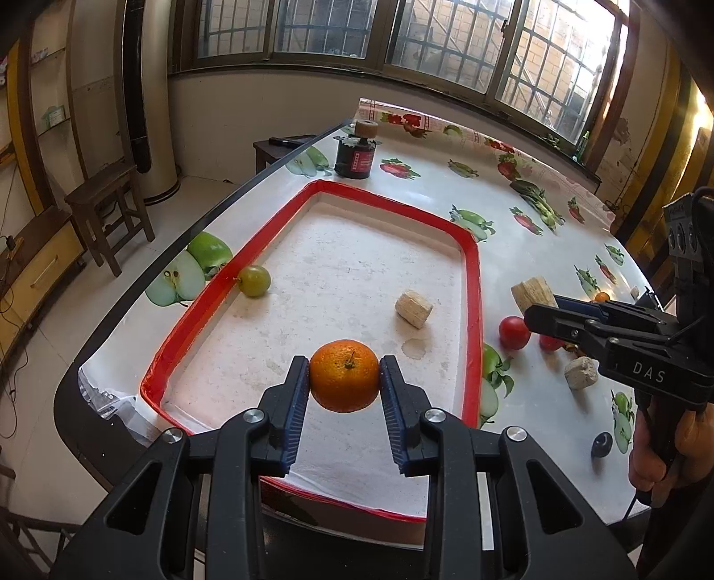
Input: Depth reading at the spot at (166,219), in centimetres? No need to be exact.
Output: Around 142 centimetres.
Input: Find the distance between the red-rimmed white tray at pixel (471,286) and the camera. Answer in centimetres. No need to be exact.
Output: Around 26 centimetres.
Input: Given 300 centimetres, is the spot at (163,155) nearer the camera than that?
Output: Yes.
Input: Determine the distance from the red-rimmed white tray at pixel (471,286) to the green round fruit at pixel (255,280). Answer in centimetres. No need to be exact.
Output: Around 20 centimetres.
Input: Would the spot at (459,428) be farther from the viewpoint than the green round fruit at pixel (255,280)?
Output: No.
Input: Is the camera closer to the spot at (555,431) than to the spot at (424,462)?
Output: No.
